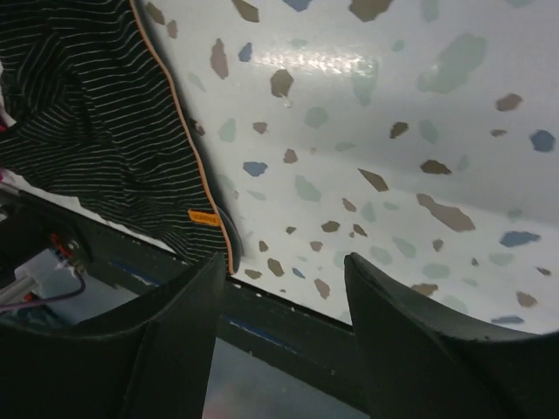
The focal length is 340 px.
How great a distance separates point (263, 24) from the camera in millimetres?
162

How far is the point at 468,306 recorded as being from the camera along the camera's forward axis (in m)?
0.198

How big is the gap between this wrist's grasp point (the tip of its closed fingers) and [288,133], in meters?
0.076

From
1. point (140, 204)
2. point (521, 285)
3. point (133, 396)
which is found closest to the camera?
point (133, 396)

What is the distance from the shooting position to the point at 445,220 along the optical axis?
0.174 metres

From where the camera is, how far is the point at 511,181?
0.147 metres

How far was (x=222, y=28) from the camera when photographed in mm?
174

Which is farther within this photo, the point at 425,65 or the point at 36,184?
the point at 36,184

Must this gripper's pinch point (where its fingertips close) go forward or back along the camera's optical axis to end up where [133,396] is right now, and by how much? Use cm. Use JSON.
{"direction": "back", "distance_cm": 8.5}

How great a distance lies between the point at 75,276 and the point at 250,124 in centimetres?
48.8

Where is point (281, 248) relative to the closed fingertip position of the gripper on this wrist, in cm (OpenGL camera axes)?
(-0.2, -0.7, -10.5)

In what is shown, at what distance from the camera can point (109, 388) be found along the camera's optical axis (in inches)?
2.25

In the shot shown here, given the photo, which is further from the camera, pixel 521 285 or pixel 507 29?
pixel 521 285

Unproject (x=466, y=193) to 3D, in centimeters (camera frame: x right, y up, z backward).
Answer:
(8.5, 1.0, -16.0)

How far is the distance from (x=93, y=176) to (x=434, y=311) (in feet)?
0.964

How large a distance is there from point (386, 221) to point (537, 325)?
0.097 meters

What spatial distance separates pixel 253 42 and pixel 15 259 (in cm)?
45.2

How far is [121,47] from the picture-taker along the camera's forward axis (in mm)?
202

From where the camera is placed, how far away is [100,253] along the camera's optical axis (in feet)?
1.454

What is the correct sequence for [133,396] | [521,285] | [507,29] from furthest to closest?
[521,285], [507,29], [133,396]

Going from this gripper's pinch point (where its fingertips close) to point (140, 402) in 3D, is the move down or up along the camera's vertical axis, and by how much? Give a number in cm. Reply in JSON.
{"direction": "down", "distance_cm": 1.9}

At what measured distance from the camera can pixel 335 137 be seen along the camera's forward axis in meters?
0.178

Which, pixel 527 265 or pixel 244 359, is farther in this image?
pixel 244 359

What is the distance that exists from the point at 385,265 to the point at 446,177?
73mm

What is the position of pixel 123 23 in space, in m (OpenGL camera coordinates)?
(-0.093, 0.109, -0.193)

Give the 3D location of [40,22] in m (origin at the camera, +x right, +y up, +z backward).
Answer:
(-0.163, 0.128, -0.225)

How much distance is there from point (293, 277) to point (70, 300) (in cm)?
60.3
